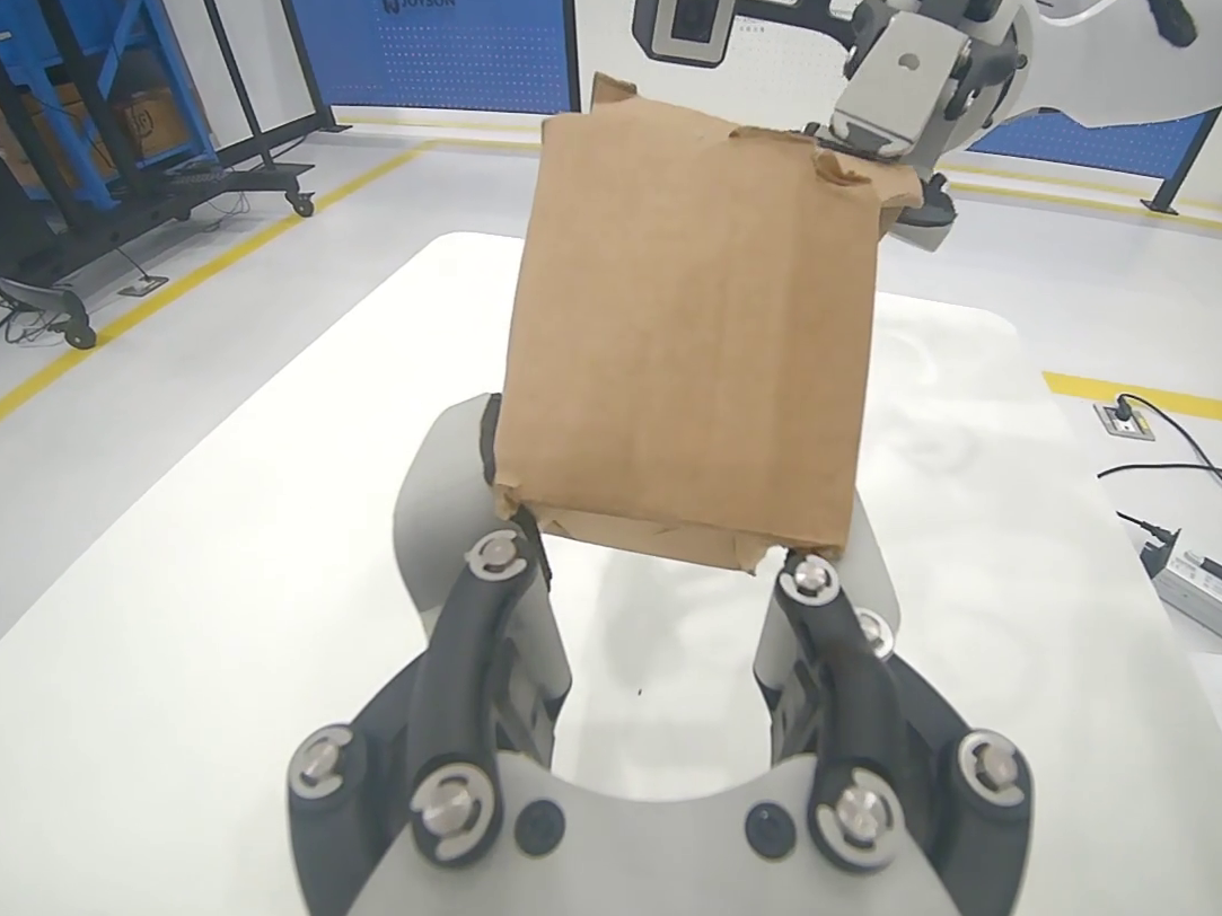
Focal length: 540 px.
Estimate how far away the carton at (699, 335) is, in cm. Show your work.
Physical span ≈ 6.4 cm
Opposite edges: (515, 299), (868, 369)
Span in pixels = √((868 − 515)² + (369 − 299)²) = 360 px
Distance from the camera = focal length × physical span ÷ span in pixels = 540 × 6.4 ÷ 360 = 9.6 cm
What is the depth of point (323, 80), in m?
2.81
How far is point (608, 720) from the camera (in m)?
0.24
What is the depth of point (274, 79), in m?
2.60
